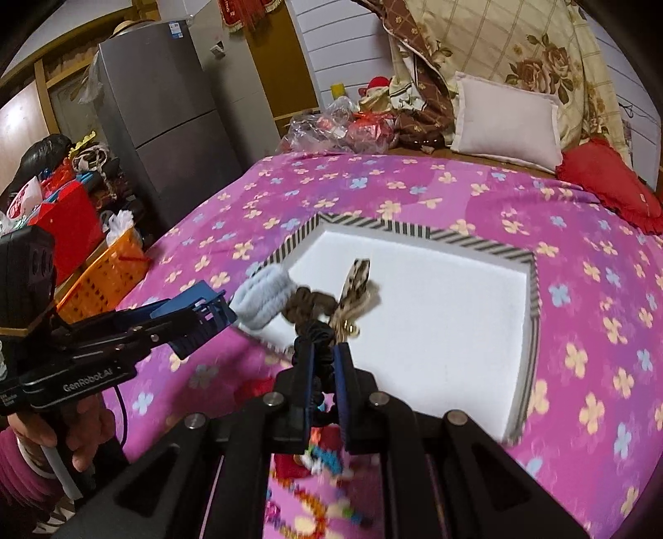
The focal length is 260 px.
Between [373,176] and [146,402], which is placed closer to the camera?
[146,402]

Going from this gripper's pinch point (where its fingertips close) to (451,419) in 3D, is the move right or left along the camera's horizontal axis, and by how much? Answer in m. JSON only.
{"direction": "right", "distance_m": 0.038}

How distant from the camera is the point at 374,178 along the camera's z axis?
53.5 cm

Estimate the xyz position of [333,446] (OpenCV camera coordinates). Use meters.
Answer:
(0.011, 0.131, 0.175)

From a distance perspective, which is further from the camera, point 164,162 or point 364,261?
point 164,162

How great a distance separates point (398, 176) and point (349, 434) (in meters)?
0.56

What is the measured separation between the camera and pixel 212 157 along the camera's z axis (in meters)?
1.22

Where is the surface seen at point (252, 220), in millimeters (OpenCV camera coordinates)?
(-148, -140, 537)

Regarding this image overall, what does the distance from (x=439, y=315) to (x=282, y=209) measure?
0.41 metres

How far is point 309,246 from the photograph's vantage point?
1.285ft

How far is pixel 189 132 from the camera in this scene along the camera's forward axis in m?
1.04

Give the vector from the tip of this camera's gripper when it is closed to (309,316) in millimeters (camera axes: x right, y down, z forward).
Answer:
(-12, -2, 139)

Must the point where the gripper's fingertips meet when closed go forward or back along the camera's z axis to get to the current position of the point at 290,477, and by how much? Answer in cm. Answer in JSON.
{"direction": "forward", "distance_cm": 2.6}

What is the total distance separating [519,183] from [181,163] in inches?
54.95

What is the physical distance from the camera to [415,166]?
0.55 metres

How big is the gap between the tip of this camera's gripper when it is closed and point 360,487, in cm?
13.1

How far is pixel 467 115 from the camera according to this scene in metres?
0.62

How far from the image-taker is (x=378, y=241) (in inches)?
14.20

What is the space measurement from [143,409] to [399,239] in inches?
16.74

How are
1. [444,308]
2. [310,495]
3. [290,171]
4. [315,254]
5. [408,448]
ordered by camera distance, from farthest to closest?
[290,171], [315,254], [444,308], [310,495], [408,448]

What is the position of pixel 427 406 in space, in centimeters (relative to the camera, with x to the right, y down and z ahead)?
(9.3, 10.6, 18.7)

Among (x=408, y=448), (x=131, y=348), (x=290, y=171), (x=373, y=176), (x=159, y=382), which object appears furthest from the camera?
(x=290, y=171)

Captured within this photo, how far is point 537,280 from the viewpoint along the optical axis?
196mm

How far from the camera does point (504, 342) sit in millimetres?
200

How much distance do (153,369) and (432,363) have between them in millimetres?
359

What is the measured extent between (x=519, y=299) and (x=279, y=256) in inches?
12.50
